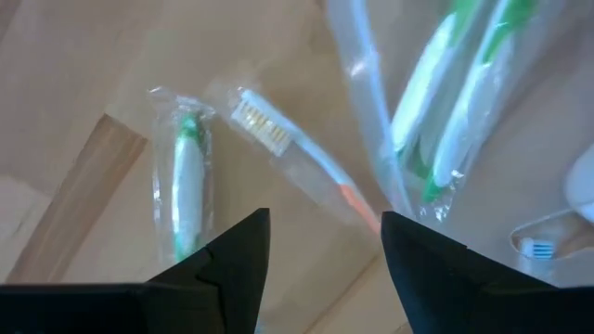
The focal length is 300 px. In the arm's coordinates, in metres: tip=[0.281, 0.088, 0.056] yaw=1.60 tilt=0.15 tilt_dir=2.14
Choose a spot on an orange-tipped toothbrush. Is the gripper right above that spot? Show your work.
Orange-tipped toothbrush: pixel (297, 162)
Going straight down, the gripper lands at: (307, 181)
Offset right in the image ≈ -0.005 m
Offset up in the image ≈ 0.010 m
Image right, in the arm's axes = (cos(yaw), sin(yaw)) = (cos(1.60), sin(1.60)) = (-0.029, 1.000)
Image up, in the arm's axes = (-sin(yaw), cos(yaw)) = (-1.000, -0.029)
Move = offset right × image right + offset up × image up = -0.005 × (-0.029, 1.000) + 0.010 × (-1.000, -0.029) = (-0.010, -0.005) m
Target = tip + move = (0.281, 0.088) + (-0.010, -0.005) = (0.271, 0.083) m
Length of the move = √((-0.010)² + (-0.005)²) = 0.011 m
Lined up (within 0.02 m)? 0.011 < 0.02, so yes
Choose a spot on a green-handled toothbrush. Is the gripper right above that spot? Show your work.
Green-handled toothbrush: pixel (188, 186)
Going straight down, the gripper lands at: (307, 181)
Offset right in the image ≈ -0.059 m
Offset up in the image ≈ 0.001 m
Image right, in the arm's axes = (cos(yaw), sin(yaw)) = (cos(1.60), sin(1.60)) = (-0.029, 1.000)
Image up, in the arm's axes = (-sin(yaw), cos(yaw)) = (-1.000, -0.029)
Move = offset right × image right + offset up × image up = -0.059 × (-0.029, 1.000) + 0.001 × (-1.000, -0.029) = (0.001, -0.059) m
Target = tip + move = (0.281, 0.088) + (0.001, -0.059) = (0.282, 0.029) m
Length of the move = √(0.001² + (-0.059)²) = 0.059 m
Lined up (within 0.02 m)? 0.059 ≥ 0.02, so no
